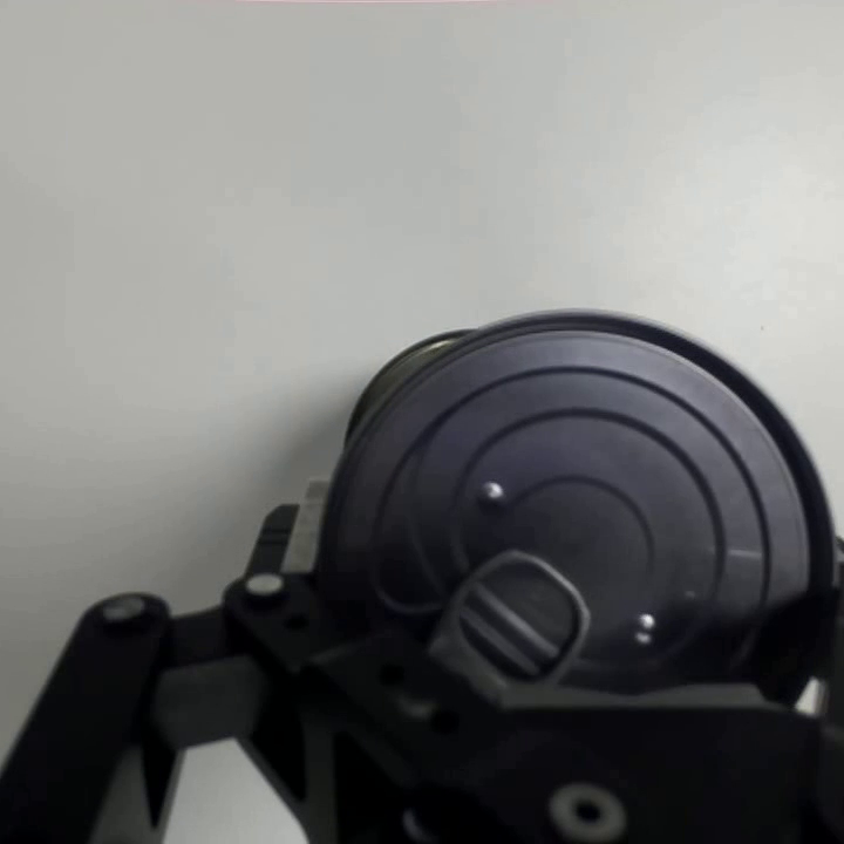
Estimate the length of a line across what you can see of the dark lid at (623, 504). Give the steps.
Real span ≈ 8.1 cm
Opposite edges: (336, 473), (830, 527)
Apparent span = sqrt((830 - 336)^2 + (527 - 473)^2) = 497 px
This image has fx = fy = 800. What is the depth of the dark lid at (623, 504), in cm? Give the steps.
Depth = focal length * real span / apparent span = 800 * 8.1 / 497 = 13.0 cm
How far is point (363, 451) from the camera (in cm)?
13.7
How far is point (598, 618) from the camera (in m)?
0.132
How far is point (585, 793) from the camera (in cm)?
7.1
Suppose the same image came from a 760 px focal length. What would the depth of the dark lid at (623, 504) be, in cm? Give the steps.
Depth = focal length * real span / apparent span = 760 * 8.1 / 497 = 12.4 cm
